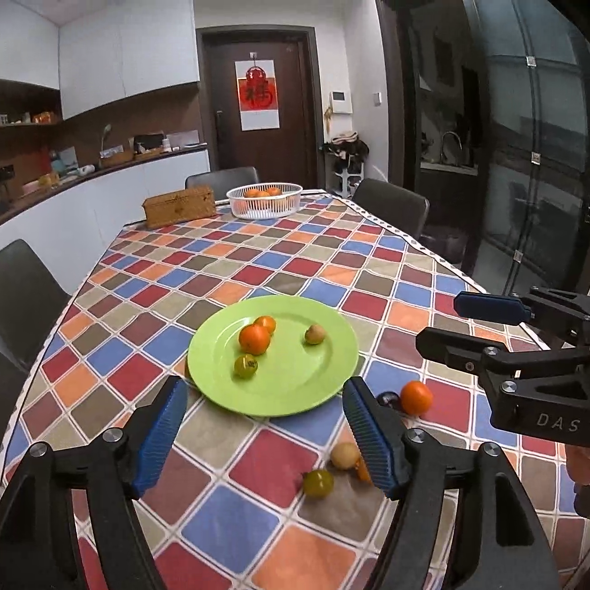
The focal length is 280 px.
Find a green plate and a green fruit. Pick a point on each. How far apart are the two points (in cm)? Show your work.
Green plate: pixel (296, 376), depth ≈ 33.0 cm
Green fruit: pixel (317, 482), depth ≈ 20.4 cm
Difference in the image plane ≈ 6.8 cm
Depth difference = 33.0 − 20.4 = 12.6 cm
Distance = √(difference in the image plane² + depth difference²) = √(6.8² + 12.6²) = 14.3 cm
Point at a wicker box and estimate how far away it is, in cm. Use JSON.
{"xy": [190, 204], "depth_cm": 90.1}
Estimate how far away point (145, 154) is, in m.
1.666
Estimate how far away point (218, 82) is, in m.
1.734
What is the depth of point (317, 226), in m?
0.766
